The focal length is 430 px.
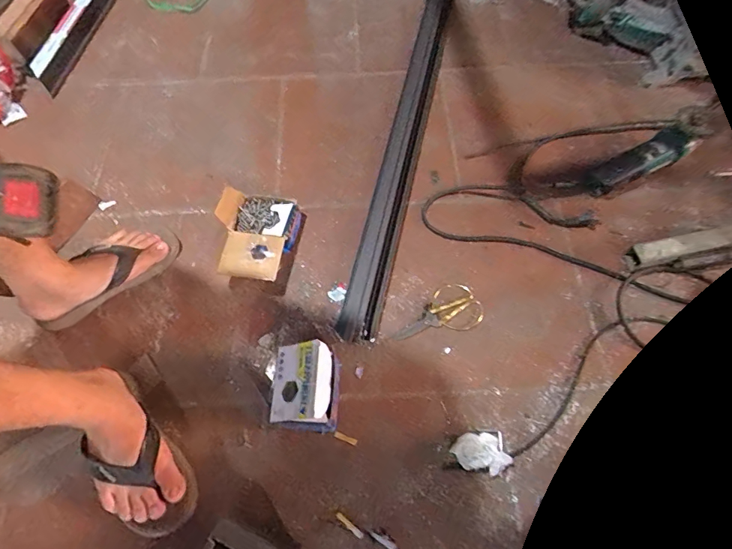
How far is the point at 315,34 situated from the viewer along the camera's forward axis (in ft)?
4.310

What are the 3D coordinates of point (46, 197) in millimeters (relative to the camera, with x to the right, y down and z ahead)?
(-355, -85, 482)

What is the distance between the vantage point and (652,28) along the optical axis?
4.249 ft

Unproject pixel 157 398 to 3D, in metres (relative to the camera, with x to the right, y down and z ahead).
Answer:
(-0.365, 0.217, 0.758)

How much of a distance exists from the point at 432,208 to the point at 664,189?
567 millimetres

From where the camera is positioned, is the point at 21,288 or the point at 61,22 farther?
the point at 61,22

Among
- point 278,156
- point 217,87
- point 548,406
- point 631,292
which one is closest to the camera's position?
point 548,406

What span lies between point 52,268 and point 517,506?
84.7 centimetres

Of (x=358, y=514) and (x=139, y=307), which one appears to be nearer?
(x=358, y=514)

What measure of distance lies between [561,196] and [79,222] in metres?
1.044

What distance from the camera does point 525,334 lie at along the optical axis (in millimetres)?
832

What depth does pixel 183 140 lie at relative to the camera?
1.043 metres

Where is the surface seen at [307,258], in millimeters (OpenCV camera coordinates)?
(-120, -33, 886)

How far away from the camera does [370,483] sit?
705 mm

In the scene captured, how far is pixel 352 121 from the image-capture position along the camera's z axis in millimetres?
1074

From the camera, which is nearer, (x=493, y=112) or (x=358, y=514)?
(x=358, y=514)

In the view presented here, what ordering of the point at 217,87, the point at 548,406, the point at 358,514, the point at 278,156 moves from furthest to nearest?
the point at 217,87
the point at 278,156
the point at 548,406
the point at 358,514

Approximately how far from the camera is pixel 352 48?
1210 mm

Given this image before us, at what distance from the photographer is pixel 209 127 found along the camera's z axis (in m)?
1.065

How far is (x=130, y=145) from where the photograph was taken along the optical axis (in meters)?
1.044

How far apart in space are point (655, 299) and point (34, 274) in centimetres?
113.0

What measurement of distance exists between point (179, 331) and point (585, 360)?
29.98 inches

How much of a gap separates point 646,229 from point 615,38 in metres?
0.736
